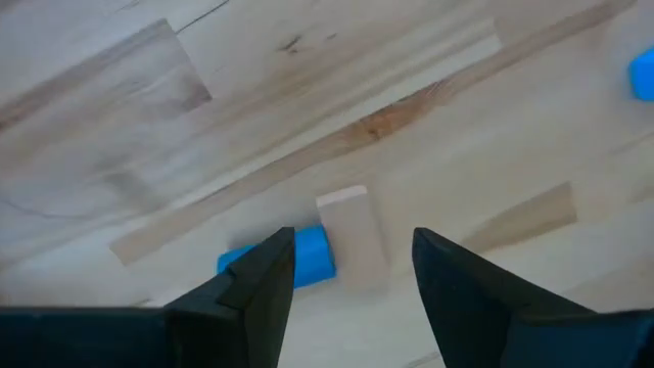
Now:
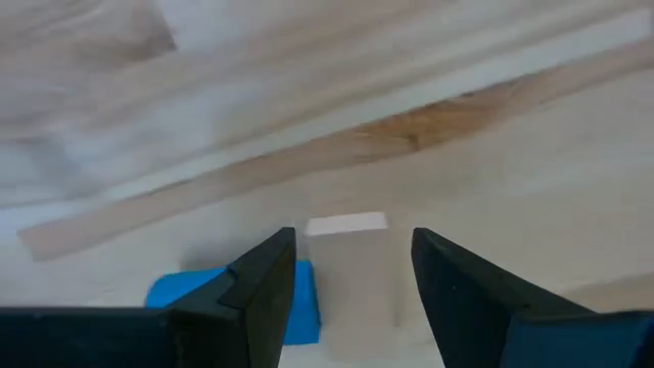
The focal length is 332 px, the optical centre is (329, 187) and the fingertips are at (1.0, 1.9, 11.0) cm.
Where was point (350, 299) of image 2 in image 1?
[353, 246]
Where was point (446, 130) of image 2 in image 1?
[395, 123]
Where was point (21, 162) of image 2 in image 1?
[107, 193]
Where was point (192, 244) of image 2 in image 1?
[237, 230]
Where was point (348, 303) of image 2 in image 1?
[352, 249]
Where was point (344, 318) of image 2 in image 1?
[351, 260]
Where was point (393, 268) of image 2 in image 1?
[378, 220]
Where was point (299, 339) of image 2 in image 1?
[323, 275]
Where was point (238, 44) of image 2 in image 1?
[252, 90]
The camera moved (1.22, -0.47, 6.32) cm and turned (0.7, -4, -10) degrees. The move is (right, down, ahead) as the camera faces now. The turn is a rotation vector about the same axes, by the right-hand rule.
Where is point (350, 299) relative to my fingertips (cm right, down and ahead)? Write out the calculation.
In image 1: (353, 246)
Lens distortion: small
Without the rotation = (353, 246) rotated by (-0.7, 4, 10) degrees = (365, 256)
Shift in y = 256 - 299 = -43 px
Pixels from centre = 256 - 187 = 69 px
Depth = (focal length * move down - pixels from centre * move ahead) / shift = (332 * (-0.47) - 69 * 6.32) / (-43) = (-156.04 - 436.08) / (-43) = -592.12 / (-43) = 13.8 cm
Right of the camera = (x - centre x) * depth / focal length = (350 - 329) * 13.8 / 332 = 0.9 cm
Down from the camera = (y - centre y) * depth / focal length = (299 - 187) * 13.8 / 332 = 4.7 cm
Offset = (right, down, depth) - fingertips = (0.9, 4.7, 13.8) - (1.0, 1.9, 11.0) = (-0.1, 2.8, 2.8) cm
If I closed now, would that point be between the fingertips? no
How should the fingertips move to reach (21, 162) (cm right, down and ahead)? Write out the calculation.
In image 1: (107, 193)
Lens distortion: small
Without the rotation = (107, 193) rotated by (-0.7, 4, 10) degrees = (141, 162)
Shift in x = 141 - 21 = 120 px
Pixels from centre = 141 - 329 = -188 px
Depth = (focal length * move right - pixels from centre * move ahead) / shift = (332 * 1.22 - (-188) * 6.32) / 120 = (405.04 - (-1188.16)) / 120 = 1593.2 / 120 = 13.3 cm
Right of the camera: about -12.5 cm
Down from the camera: about -1.0 cm
Offset = (right, down, depth) - fingertips = (-12.5, -1.0, 13.3) - (1.0, 1.9, 11.0) = (-13.5, -2.9, 2.3) cm
If I closed now, would that point be between the fingertips? no
